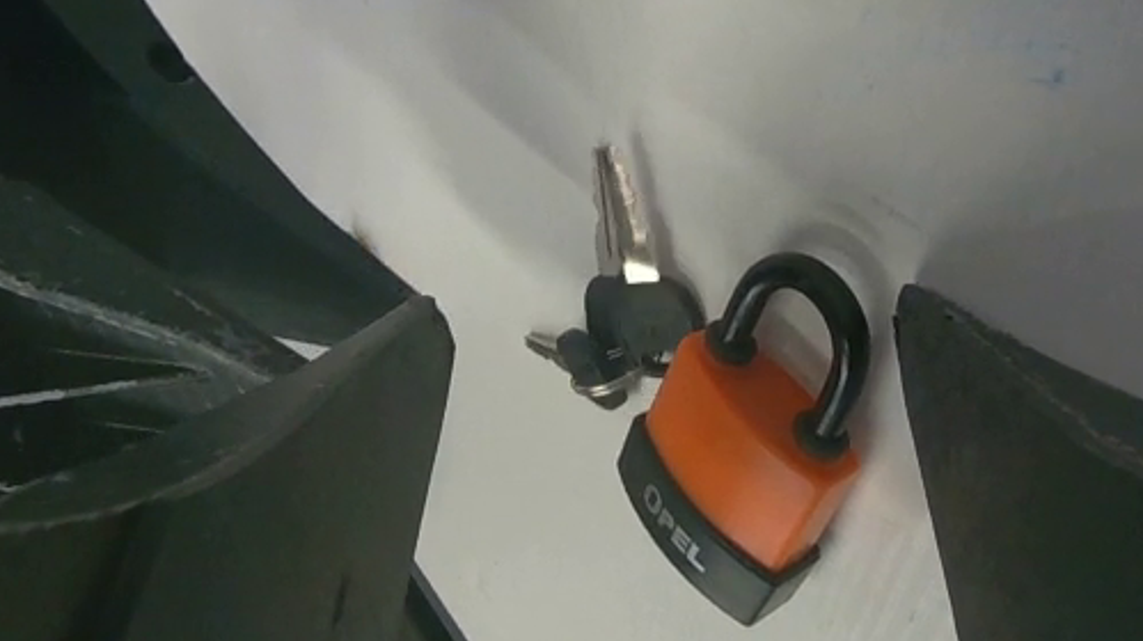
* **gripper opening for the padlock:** 42 mm
